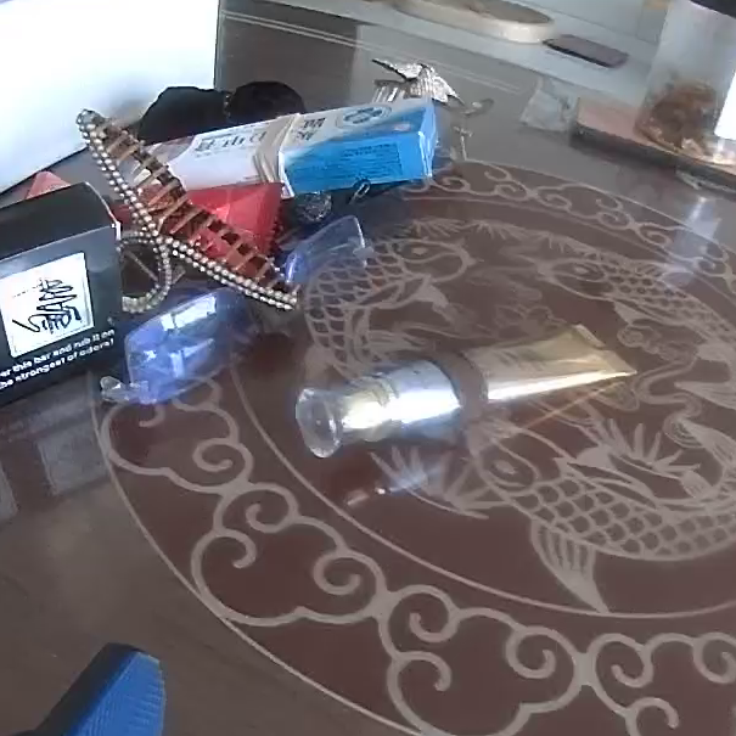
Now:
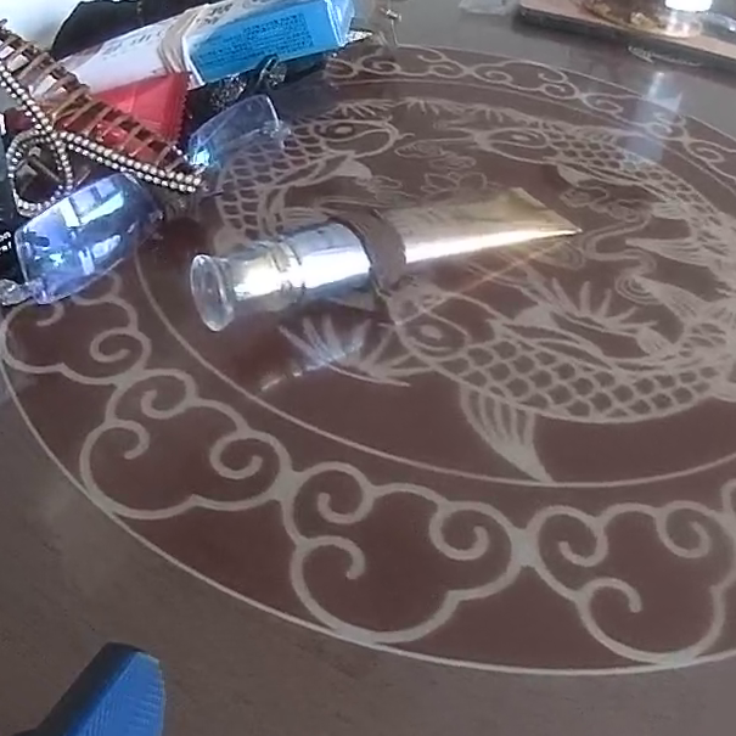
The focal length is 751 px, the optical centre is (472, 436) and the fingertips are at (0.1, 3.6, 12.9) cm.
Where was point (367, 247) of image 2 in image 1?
[455, 388]
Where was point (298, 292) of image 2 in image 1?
[395, 427]
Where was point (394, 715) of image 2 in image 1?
out of view
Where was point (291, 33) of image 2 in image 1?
[383, 160]
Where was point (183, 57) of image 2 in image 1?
[277, 169]
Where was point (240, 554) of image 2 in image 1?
[342, 663]
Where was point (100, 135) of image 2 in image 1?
[205, 246]
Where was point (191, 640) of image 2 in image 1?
out of view
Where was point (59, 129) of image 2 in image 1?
[164, 235]
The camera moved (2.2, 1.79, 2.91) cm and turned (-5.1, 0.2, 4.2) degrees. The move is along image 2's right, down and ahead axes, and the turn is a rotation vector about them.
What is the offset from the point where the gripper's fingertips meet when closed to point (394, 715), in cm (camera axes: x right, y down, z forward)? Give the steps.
Same point in image 1: out of view, so can't triangulate
Estimated depth ≈ 14.5 cm
Right of the camera ≈ -1.6 cm
Down from the camera ≈ 5.7 cm
From the fingertips = (right, down, depth) - fingertips = (-1.6, 5.7, 14.5) - (0.1, 3.6, 12.9) = (-1.7, 2.1, 1.6) cm
Between the fingers? no
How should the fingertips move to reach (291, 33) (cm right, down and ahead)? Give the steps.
Same point in image 1: (383, 160)
Lens distortion: too large to triangulate
Estimated depth ≈ 24.6 cm
Right of the camera ≈ -6.8 cm
Down from the camera ≈ -15.1 cm
From the fingertips = (right, down, depth) - fingertips = (-6.8, -15.1, 24.6) - (0.1, 3.6, 12.9) = (-6.9, -18.7, 11.7) cm
Between the fingers? no
